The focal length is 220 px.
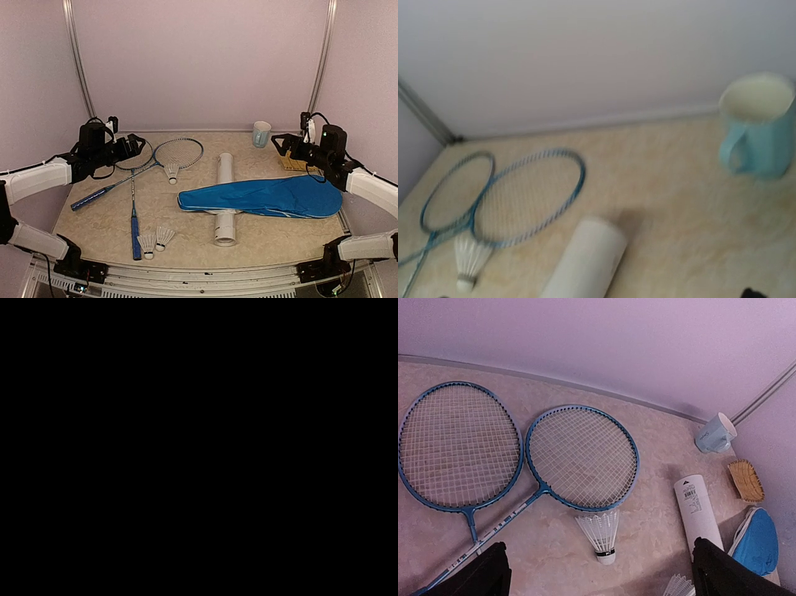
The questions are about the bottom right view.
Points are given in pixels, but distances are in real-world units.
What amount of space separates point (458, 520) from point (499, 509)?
60 millimetres

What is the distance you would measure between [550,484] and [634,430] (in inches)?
10.01

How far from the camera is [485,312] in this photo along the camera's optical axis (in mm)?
312

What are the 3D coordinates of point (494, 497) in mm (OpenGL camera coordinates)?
(-137, -68, -266)

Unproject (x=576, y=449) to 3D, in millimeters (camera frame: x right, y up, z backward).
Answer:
(-36, -3, -385)

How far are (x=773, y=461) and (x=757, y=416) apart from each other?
19.5cm

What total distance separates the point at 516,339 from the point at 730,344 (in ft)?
1.740

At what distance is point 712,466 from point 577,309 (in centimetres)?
54.5

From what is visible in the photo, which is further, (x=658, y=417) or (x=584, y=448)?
(x=658, y=417)

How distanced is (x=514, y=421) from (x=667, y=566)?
1.190 ft

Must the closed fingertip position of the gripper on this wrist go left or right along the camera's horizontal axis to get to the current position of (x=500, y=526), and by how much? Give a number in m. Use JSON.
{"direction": "left", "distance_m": 0.122}

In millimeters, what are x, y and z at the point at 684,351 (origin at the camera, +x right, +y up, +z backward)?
(214, 239, -481)

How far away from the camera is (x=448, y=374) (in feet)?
1.109

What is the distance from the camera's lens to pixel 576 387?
50.2cm

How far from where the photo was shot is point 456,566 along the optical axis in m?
0.188

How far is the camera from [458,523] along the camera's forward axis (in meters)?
0.228

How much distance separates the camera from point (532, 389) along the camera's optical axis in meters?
0.416

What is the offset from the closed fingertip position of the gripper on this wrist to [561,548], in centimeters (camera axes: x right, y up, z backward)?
(-5.0, -8.8, -18.3)

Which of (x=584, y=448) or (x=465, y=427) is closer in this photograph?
(x=465, y=427)

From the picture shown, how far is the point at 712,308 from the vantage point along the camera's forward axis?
37.7 centimetres

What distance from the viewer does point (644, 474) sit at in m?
0.434

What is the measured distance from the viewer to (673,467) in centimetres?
49.3

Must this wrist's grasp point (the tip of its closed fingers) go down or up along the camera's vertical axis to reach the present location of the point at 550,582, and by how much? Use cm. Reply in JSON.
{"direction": "down", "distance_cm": 12.3}

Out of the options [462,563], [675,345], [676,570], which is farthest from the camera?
[675,345]

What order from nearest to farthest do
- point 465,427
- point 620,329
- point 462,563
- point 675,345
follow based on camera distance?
point 462,563
point 465,427
point 620,329
point 675,345

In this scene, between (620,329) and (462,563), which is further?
(620,329)

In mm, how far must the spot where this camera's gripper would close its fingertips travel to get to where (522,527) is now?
209
